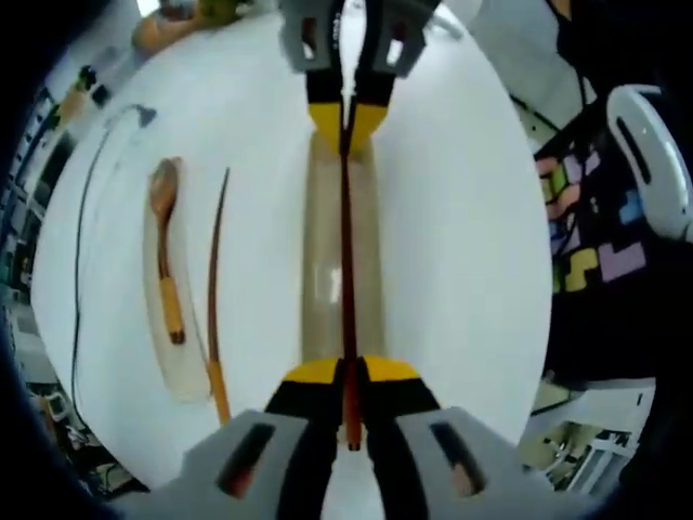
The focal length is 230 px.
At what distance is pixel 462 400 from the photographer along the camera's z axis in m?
0.139

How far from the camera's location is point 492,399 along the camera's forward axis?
0.139 m

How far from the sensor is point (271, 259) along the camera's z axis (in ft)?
0.519

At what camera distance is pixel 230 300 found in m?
0.148

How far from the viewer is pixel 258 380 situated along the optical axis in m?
0.135

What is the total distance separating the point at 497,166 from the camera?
20.0cm

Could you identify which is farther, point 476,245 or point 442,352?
point 476,245

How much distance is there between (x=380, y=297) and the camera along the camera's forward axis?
0.496ft

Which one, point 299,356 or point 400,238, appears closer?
point 299,356

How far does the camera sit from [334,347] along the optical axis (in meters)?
0.143

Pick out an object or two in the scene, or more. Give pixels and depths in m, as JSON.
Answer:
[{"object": "white counter", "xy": [455, 217], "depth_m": 0.177}, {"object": "translucent case", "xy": [321, 260], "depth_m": 0.159}]

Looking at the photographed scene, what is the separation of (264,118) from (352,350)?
0.234 metres

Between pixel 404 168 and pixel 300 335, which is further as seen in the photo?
pixel 404 168

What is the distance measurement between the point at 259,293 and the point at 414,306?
111 mm

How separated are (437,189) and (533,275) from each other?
129mm

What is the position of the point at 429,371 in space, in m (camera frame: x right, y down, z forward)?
(0.056, 0.082, 0.144)

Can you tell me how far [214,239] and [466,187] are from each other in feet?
0.738

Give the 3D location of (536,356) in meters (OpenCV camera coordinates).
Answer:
(0.178, 0.096, 0.149)
